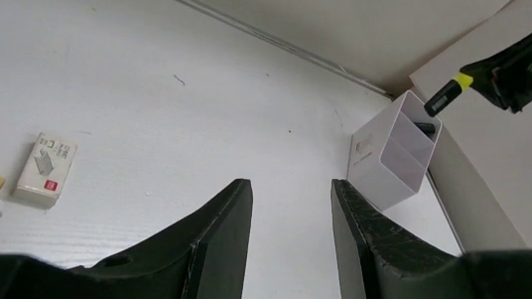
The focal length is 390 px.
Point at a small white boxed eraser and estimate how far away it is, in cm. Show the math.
Position in the image: (41, 183)
Edge pixels: (33, 203), (58, 137)
Apparent size = √((58 - 33)² + (203 - 137)²) = 71 px
Actual size ≈ 5.9 cm
Distance from the camera = focal length × actual size / apparent size = 390 × 5.9 / 71 = 32.4 cm
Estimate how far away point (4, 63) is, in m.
0.351
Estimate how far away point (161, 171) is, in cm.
40.4
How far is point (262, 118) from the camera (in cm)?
57.1
